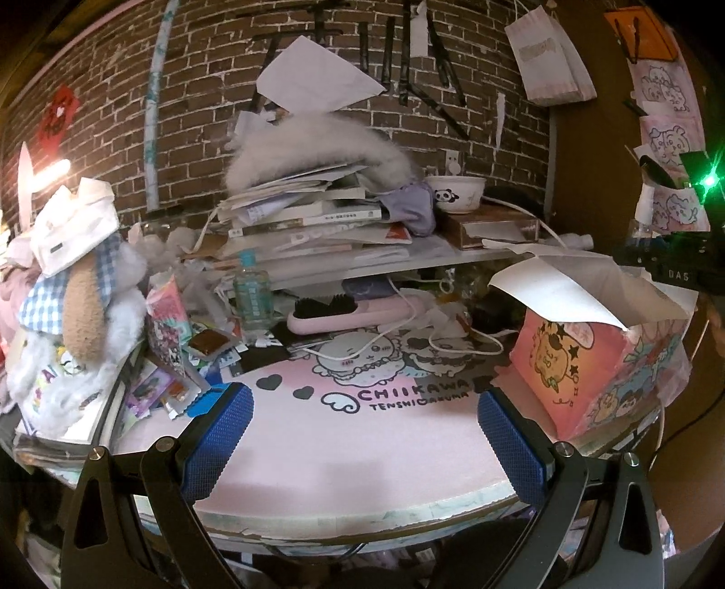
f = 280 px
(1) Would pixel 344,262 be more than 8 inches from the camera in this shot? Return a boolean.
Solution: true
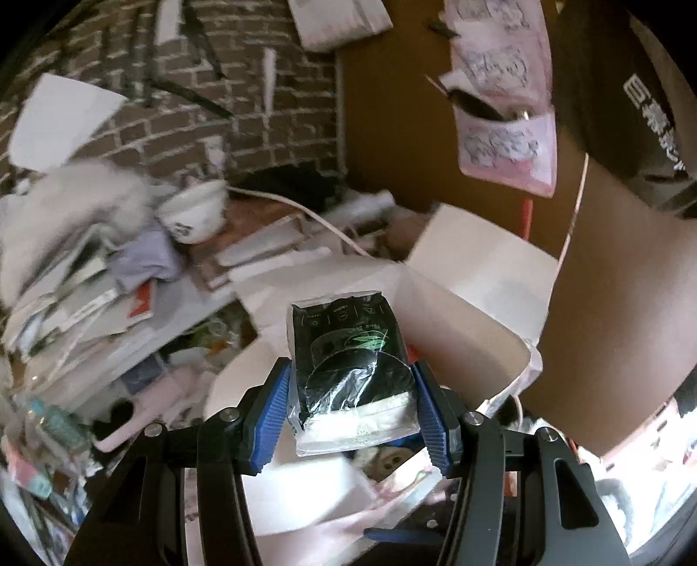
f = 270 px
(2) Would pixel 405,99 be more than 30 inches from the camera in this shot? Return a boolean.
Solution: false
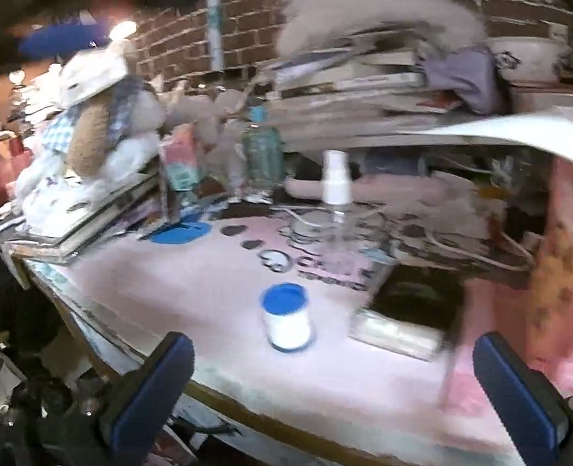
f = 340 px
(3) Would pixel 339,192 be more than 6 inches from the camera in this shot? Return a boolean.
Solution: true
